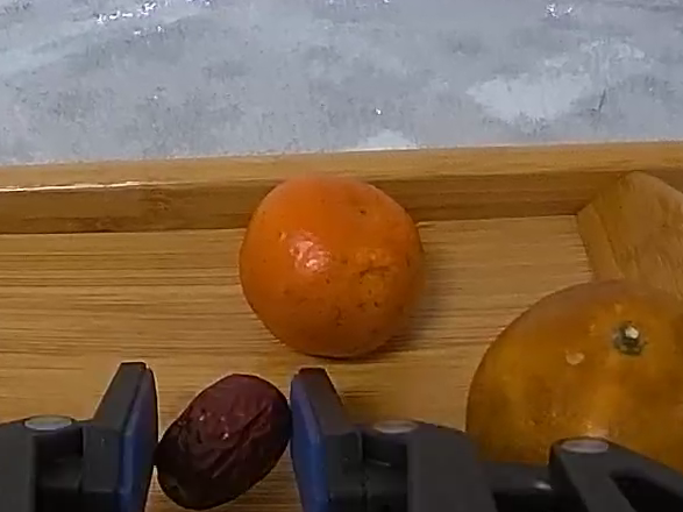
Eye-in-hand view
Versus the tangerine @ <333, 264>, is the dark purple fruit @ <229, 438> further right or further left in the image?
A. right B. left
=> B.
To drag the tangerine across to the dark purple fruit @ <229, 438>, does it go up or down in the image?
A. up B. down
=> B.
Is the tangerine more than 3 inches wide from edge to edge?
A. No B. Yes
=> A.
